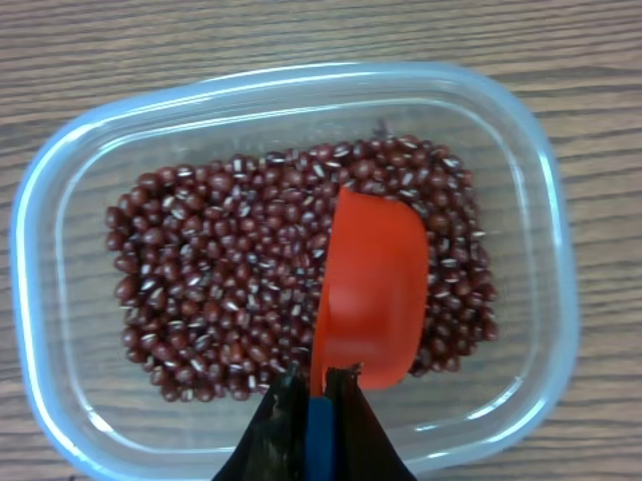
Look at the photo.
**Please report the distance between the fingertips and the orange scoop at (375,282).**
33 millimeters

